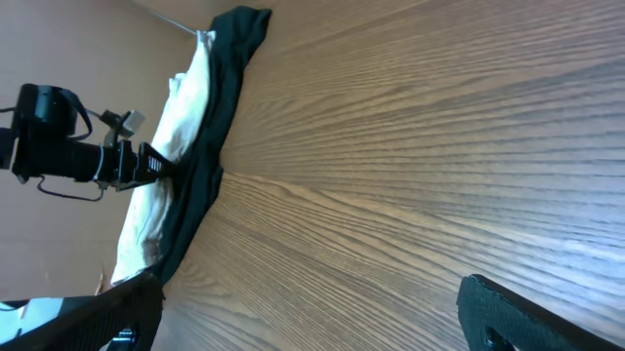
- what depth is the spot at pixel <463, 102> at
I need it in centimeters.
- 26.6 cm.
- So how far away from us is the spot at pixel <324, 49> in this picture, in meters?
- 0.433 m.
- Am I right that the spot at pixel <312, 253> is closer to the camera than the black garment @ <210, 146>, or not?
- Yes.
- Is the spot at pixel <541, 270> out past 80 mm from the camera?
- Yes.
